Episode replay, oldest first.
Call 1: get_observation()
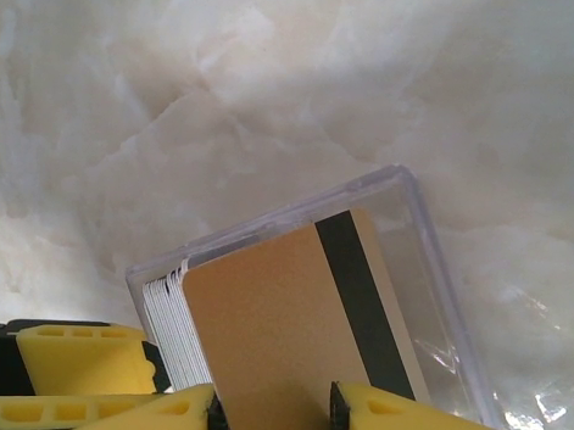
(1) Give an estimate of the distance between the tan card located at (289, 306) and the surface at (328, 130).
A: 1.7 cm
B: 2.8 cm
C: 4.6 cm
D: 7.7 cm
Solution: D
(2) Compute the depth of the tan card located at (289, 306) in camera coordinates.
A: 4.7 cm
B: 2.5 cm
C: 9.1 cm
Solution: C
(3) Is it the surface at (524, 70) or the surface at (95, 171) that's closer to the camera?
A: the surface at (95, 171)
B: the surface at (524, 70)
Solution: B
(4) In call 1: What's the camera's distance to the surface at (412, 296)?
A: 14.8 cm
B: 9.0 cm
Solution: A
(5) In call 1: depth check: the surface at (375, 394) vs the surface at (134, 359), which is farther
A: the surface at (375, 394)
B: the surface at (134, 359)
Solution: B
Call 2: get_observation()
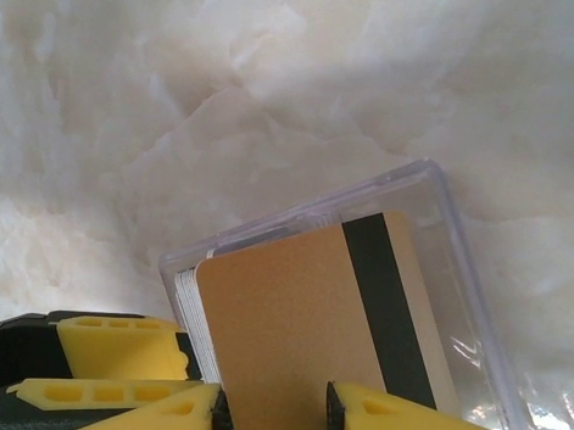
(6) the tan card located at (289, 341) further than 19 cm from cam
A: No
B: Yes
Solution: A
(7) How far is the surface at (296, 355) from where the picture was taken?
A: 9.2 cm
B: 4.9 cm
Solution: A
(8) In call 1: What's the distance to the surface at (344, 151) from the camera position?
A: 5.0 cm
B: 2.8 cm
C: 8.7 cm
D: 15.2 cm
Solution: D
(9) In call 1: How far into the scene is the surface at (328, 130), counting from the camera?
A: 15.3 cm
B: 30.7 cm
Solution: A
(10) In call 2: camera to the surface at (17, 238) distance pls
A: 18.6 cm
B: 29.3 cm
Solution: B
